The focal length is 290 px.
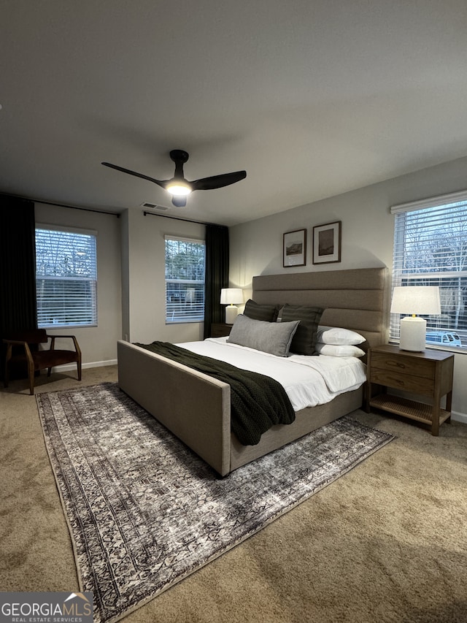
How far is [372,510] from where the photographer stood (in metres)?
1.70

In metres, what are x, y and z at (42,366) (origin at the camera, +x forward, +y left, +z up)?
(3.63, 2.37, -0.68)

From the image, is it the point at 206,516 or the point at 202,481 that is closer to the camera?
the point at 206,516

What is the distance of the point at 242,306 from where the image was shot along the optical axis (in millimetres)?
5449

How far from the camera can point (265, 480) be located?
194 centimetres

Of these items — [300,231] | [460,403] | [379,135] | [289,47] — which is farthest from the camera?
[300,231]

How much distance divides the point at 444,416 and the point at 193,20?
3.47 metres

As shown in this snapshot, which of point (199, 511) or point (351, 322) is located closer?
point (199, 511)

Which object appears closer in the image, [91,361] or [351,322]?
[351,322]

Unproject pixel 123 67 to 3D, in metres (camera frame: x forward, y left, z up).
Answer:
(1.70, 0.64, 1.42)

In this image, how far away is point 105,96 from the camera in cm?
196

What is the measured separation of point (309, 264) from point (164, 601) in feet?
12.6

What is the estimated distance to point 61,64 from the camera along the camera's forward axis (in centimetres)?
168

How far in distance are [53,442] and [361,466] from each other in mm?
2448

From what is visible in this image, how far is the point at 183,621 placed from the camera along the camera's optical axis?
1.12 metres

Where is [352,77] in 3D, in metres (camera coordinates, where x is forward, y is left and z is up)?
(1.77, -0.72, 1.42)

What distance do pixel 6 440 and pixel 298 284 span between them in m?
3.65

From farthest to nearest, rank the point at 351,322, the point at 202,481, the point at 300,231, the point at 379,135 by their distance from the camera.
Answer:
the point at 300,231
the point at 351,322
the point at 379,135
the point at 202,481

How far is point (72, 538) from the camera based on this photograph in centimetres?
147

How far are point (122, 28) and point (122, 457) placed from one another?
263cm

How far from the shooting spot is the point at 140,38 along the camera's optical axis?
151 centimetres

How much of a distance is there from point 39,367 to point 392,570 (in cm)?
388

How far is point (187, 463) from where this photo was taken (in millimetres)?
2127
